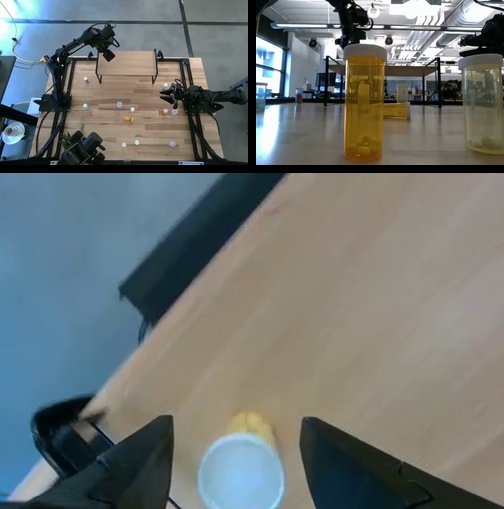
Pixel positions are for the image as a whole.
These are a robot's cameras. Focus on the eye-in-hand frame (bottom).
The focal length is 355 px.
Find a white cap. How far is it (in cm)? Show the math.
Position in the image: (242, 476)
Edge pixels: (199, 477), (284, 477)
Size in the image = 284 - 199 = 85 px
True size: about 2.6 cm
Depth = focal length * true size / size in the image = 355 * 2.6 / 85 = 10.9 cm
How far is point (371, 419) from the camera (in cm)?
15.9
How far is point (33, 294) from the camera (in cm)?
120.8
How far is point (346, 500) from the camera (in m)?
0.080
